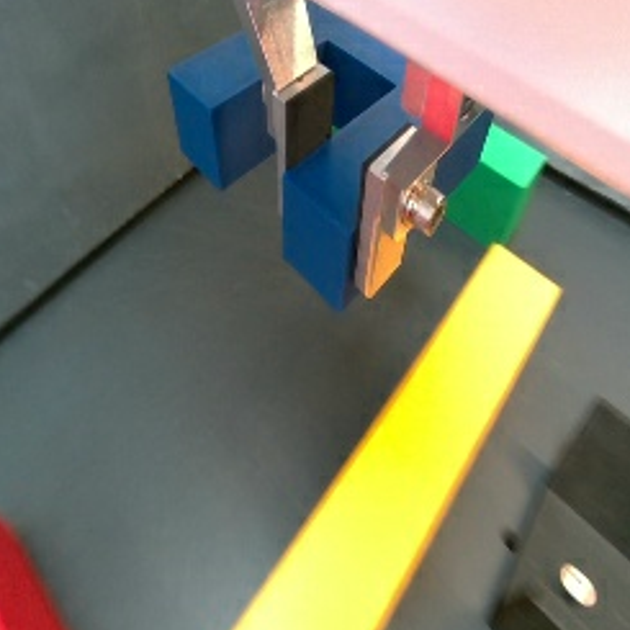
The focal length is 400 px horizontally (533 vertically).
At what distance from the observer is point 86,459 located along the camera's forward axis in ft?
0.68

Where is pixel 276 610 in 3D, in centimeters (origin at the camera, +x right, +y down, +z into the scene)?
(-1.4, 8.0, 14.5)

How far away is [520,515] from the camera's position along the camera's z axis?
0.19 m

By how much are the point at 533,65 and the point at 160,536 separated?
20.0cm

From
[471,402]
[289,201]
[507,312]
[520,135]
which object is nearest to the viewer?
[289,201]

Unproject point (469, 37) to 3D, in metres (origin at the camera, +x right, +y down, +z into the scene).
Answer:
(0.025, -0.034, 0.066)

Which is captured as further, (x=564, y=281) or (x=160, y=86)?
(x=160, y=86)

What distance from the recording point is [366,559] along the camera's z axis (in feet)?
0.50

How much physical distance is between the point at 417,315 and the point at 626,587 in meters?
0.14

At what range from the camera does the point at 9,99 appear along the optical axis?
234mm

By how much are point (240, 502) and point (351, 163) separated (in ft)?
0.43

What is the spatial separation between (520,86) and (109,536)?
21.2 centimetres

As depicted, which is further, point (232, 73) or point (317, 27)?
point (317, 27)

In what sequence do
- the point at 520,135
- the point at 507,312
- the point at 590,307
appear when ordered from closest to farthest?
1. the point at 507,312
2. the point at 590,307
3. the point at 520,135

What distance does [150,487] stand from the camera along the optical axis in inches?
7.93

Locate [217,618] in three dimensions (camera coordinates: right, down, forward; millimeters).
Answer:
(-43, 100, 176)

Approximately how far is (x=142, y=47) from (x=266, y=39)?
19.1 centimetres

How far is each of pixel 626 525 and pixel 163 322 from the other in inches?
9.83

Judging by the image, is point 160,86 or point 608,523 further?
point 160,86

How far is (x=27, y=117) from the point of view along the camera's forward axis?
0.785 ft

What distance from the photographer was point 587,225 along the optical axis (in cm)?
28.0

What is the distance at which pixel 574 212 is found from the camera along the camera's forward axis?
11.24 inches

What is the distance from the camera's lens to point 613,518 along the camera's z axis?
0.592 feet
